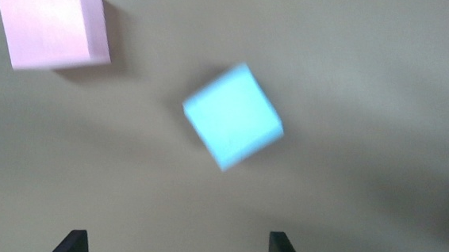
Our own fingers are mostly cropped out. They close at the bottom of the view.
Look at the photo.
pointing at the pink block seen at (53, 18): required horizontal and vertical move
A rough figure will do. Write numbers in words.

Ten centimetres to the left, fourteen centimetres up

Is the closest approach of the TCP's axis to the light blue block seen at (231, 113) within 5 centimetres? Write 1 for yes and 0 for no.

0

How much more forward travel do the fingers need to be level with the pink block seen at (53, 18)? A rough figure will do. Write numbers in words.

Eight centimetres

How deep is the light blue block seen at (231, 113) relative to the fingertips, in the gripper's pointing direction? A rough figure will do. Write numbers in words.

Eight centimetres

